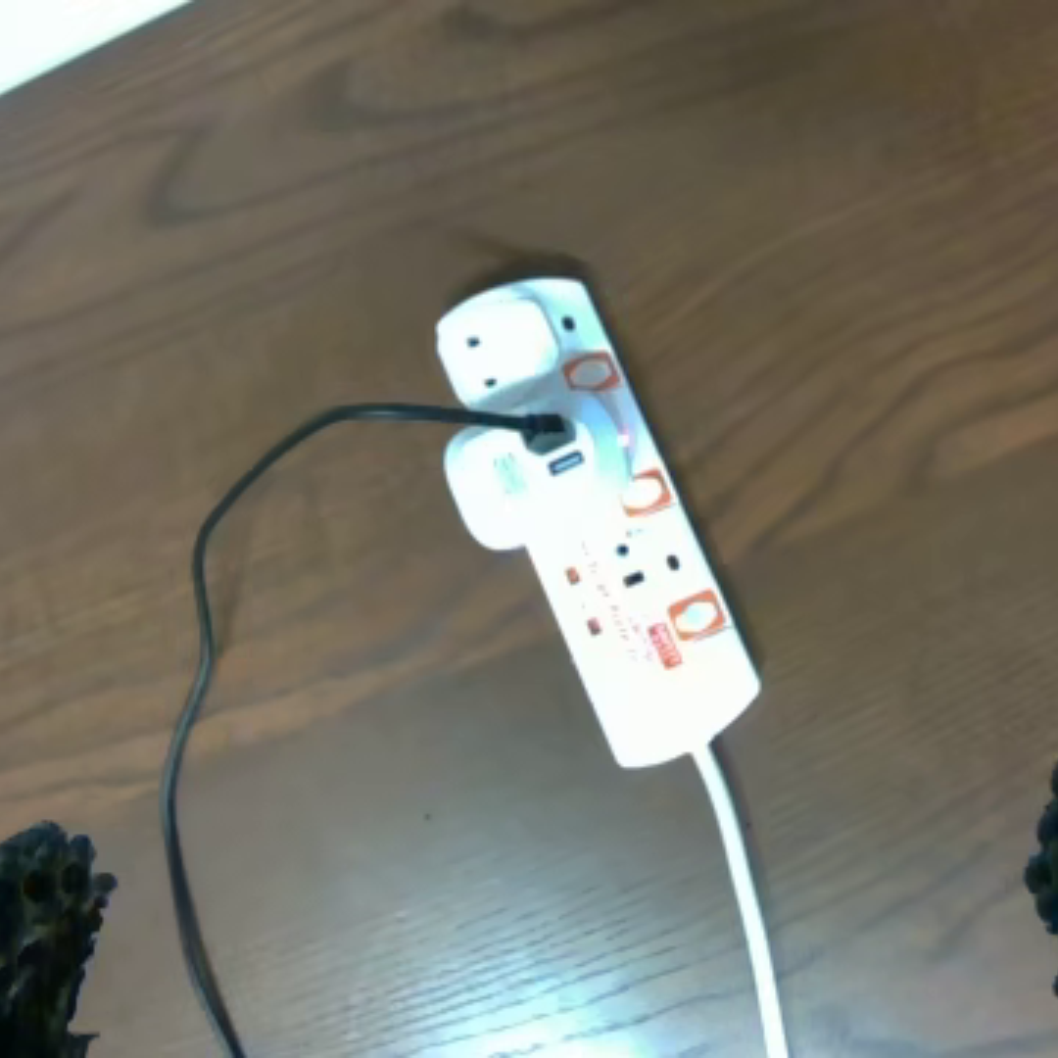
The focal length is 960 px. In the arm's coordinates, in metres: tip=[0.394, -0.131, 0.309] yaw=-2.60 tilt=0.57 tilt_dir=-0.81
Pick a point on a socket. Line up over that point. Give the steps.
Socket: at (606, 583)
Going straight down, the gripper lands at: (630, 700)
Gap right in the picture ≈ -0.009 m
Gap up in the picture ≈ 0.047 m
Picture right, in the arm's axes = (cos(yaw), sin(yaw)) = (cos(-2.60), sin(-2.60)) = (-0.857, -0.516)
Picture up, in the arm's axes = (-sin(yaw), cos(yaw)) = (0.516, -0.857)
Move = gap right · picture right + gap up · picture up = -0.009 · (-0.857, -0.516) + 0.047 · (0.516, -0.857) = (0.032, -0.036) m
Goal = tip + move = (0.394, -0.131) + (0.032, -0.036) = (0.426, -0.167) m
Distance to move = √(0.032² + (-0.036)²) = 0.048 m
Lined up to begin with (within 0.02 m)? 0.048 ≥ 0.02, so no
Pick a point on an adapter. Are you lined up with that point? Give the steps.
Adapter: at (512, 489)
Going straight down, the gripper lands at: (630, 700)
Gap right in the picture ≈ -0.042 m
Gap up in the picture ≈ 0.081 m
Picture right, in the arm's axes = (cos(yaw), sin(yaw)) = (cos(-2.60), sin(-2.60)) = (-0.857, -0.516)
Picture up, in the arm's axes = (-sin(yaw), cos(yaw)) = (0.516, -0.857)
Move = gap right · picture right + gap up · picture up = -0.042 · (-0.857, -0.516) + 0.081 · (0.516, -0.857) = (0.078, -0.048) m
Goal = tip + move = (0.394, -0.131) + (0.078, -0.048) = (0.472, -0.179) m
Distance to move = √(0.078² + (-0.048)²) = 0.092 m
Lined up (within 0.02 m)? 0.092 ≥ 0.02, so no
